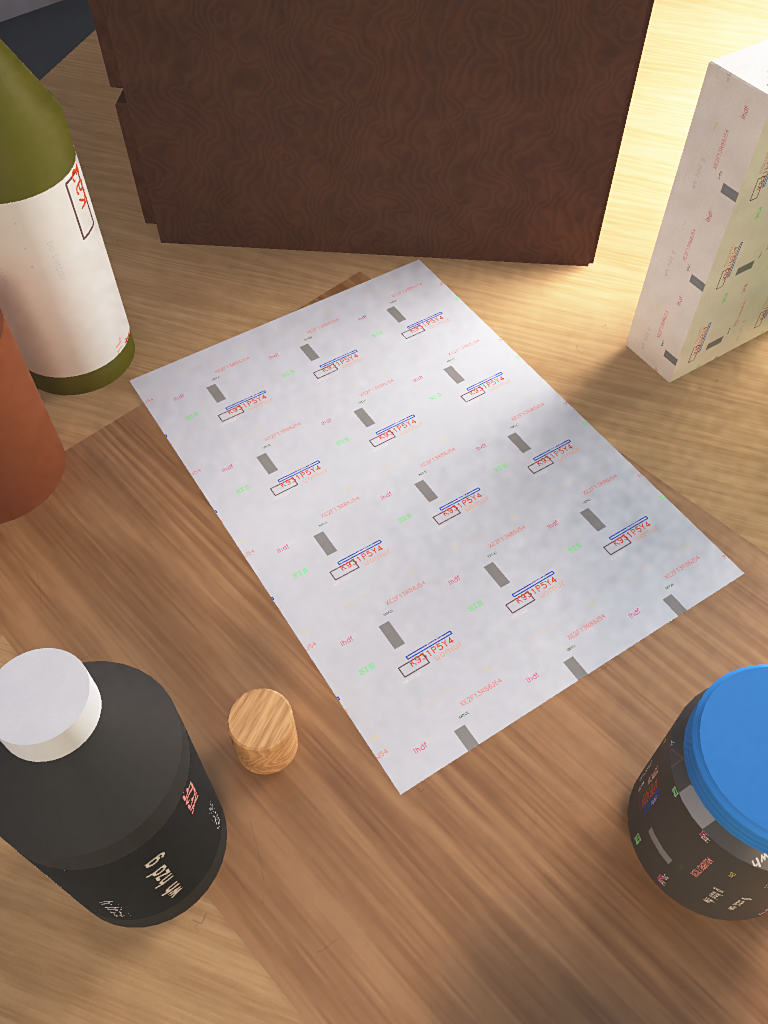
| the bottle at (106, 788) depth value | 270 mm |
| the cylinder at (263, 731) depth value | 373 mm |
| the point at (690, 797) depth value | 308 mm |
| the point at (85, 0) depth value | 2397 mm |
| the point at (709, 327) depth value | 510 mm |
| the point at (249, 540) depth value | 466 mm |
| range to the point at (331, 628) | 435 mm |
| farther item, the point at (713, 46) vs the point at (635, 492) | the point at (713, 46) |
